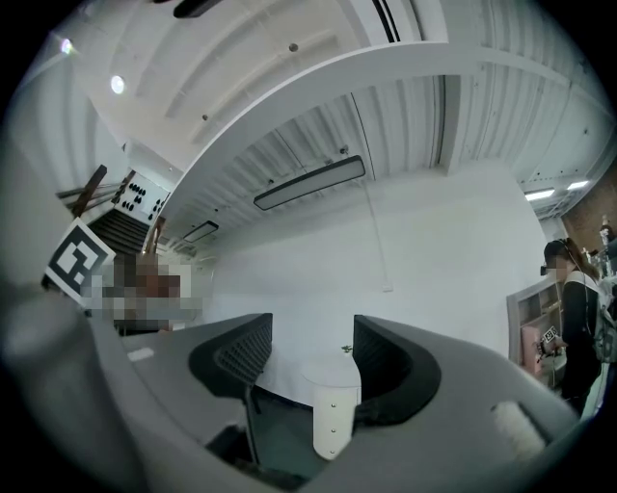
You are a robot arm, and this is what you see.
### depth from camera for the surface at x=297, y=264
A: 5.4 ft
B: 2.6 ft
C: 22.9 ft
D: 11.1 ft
A

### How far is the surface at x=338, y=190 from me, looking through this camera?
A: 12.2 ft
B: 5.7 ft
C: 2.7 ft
B

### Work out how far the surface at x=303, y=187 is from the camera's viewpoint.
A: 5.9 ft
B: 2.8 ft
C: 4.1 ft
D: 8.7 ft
C

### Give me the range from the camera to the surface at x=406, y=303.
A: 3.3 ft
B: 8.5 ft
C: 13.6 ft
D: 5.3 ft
A

